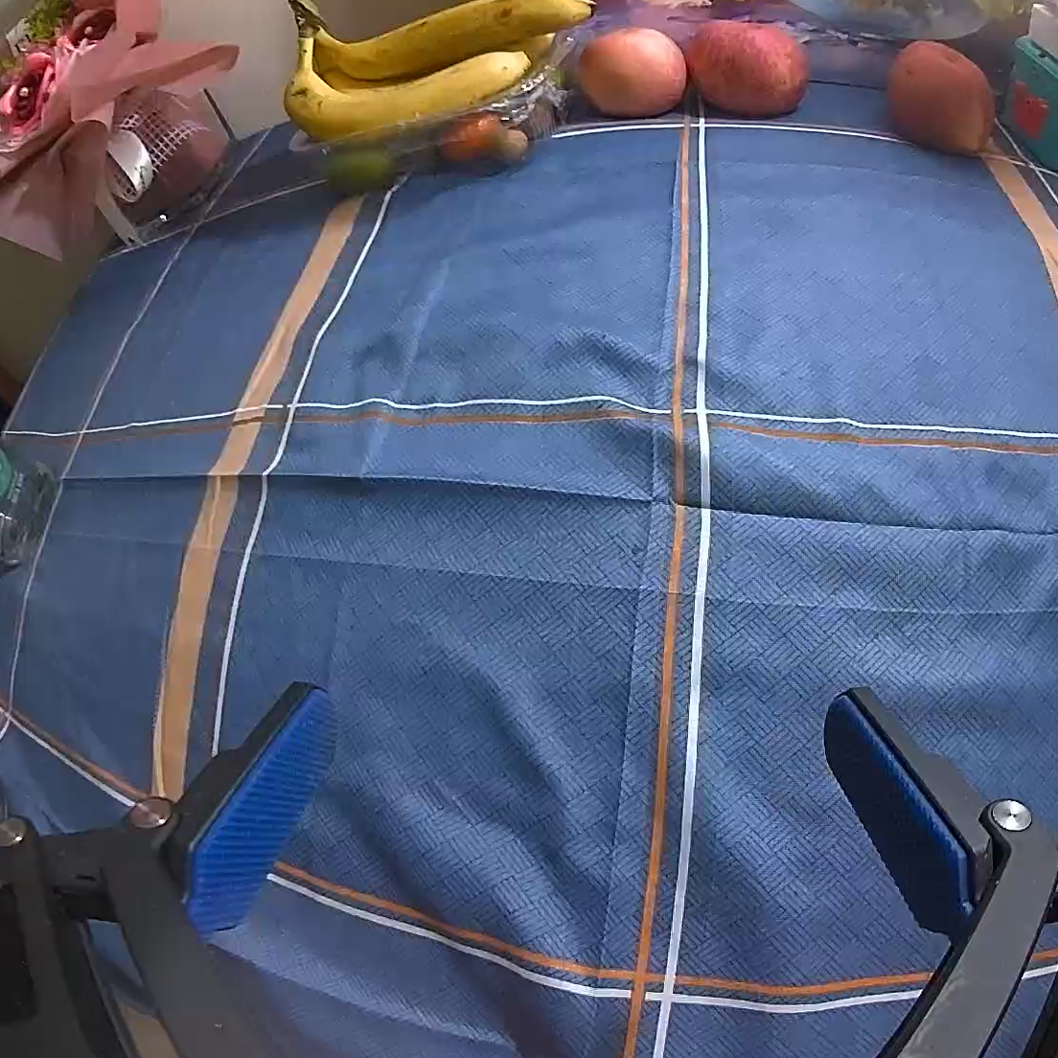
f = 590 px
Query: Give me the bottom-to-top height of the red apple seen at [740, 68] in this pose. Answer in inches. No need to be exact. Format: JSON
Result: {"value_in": 2}
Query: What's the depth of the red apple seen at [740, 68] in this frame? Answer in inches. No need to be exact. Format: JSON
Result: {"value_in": 11}
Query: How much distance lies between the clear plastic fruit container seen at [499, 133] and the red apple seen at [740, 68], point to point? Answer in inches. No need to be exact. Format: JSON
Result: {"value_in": 6}
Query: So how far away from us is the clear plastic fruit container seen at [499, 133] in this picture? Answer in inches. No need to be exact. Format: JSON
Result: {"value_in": 12}
